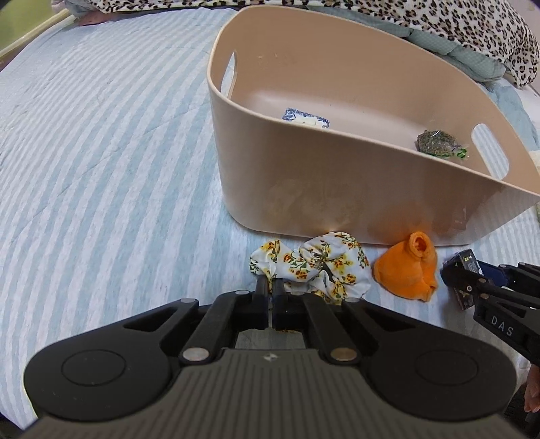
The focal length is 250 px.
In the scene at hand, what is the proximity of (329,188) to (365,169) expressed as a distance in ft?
0.073

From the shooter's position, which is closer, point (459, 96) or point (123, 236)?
point (123, 236)

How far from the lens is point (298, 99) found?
0.272m

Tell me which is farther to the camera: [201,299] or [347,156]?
[201,299]

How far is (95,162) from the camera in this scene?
0.197m

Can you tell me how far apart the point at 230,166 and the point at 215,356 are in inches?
3.65

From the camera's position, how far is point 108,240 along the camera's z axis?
0.549 feet

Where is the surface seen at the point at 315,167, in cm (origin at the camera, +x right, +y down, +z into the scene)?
(2.0, -2.3, 10.9)

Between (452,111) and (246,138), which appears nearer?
(246,138)

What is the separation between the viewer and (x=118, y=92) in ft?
0.817

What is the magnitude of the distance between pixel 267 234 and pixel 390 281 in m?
0.102

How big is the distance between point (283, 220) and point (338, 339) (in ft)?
0.332

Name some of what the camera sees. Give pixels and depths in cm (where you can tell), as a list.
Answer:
- striped bed (102, 151): 20.4 cm
- floral scrunchie (313, 267): 14.3 cm
- blue-and-white packet (305, 118)
- dark green packet (437, 144): 24.7 cm

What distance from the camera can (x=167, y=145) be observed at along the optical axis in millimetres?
216

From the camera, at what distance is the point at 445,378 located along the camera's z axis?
42 millimetres

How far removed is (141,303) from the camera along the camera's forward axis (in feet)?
0.495

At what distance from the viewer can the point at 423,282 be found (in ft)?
0.539

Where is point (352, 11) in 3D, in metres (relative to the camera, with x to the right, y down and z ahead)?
(0.195, -0.498, 0.422)
